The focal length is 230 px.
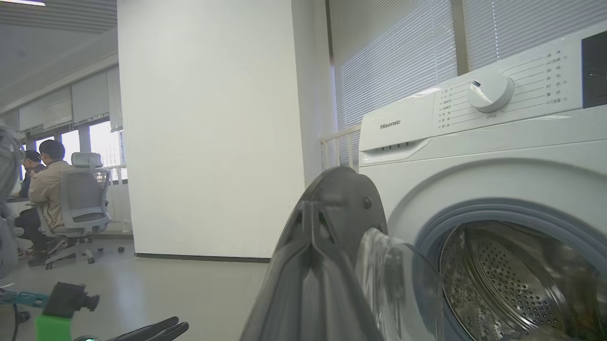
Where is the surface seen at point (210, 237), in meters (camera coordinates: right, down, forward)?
(-0.725, 0.543, 1.813)

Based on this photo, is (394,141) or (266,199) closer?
(394,141)

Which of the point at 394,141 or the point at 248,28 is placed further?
the point at 248,28

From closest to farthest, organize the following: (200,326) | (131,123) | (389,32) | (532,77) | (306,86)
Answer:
(532,77), (200,326), (389,32), (306,86), (131,123)

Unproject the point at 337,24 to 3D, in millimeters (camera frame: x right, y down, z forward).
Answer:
(259, -1075, 1693)

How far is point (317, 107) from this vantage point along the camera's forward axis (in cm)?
173.7

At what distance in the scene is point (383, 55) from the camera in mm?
1416

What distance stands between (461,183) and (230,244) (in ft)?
5.602

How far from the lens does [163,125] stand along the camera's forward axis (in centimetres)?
188.6

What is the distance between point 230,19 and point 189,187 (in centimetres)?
129.5

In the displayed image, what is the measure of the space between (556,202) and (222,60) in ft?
6.091

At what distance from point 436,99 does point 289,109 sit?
1252mm

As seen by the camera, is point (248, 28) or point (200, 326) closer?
point (200, 326)

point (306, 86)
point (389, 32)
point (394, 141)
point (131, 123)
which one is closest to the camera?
point (394, 141)

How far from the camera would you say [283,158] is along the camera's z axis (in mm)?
1597

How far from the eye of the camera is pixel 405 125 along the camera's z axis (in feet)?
1.431

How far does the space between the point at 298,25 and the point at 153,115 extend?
1.374 meters

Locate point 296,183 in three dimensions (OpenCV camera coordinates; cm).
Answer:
(-4.2, 10.0, 156.7)

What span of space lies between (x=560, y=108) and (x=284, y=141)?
55.55 inches

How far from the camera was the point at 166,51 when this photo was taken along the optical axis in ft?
5.919

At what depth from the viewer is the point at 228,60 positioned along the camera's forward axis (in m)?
1.648

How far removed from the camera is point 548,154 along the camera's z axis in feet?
0.859

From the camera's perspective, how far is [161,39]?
1.809 meters
